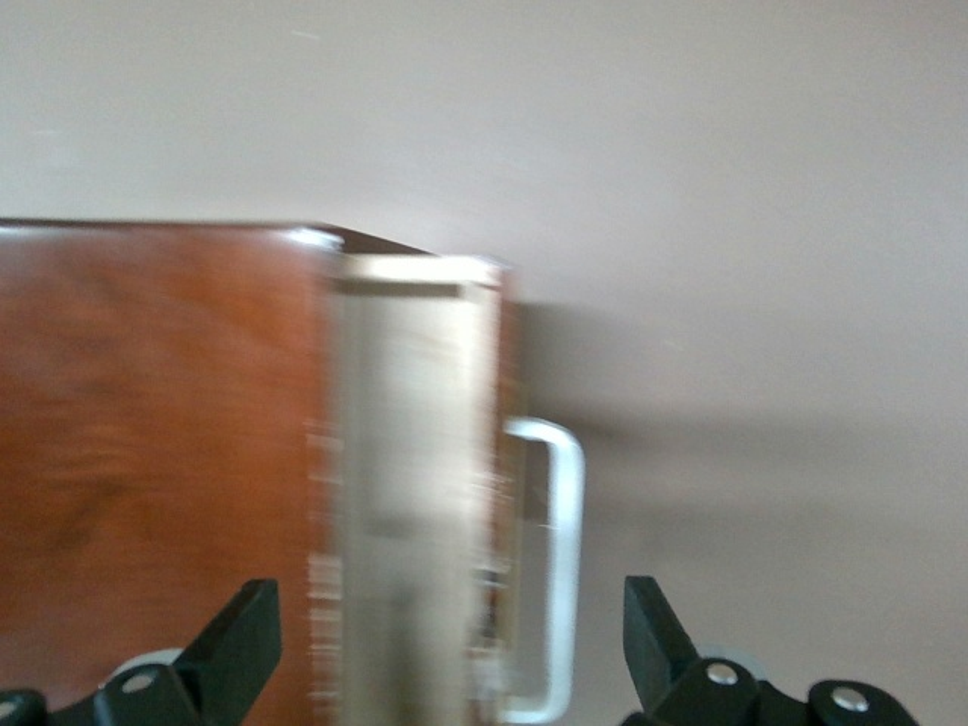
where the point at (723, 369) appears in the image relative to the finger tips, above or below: above
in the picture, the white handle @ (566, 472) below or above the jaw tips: above
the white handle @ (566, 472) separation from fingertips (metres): 0.153
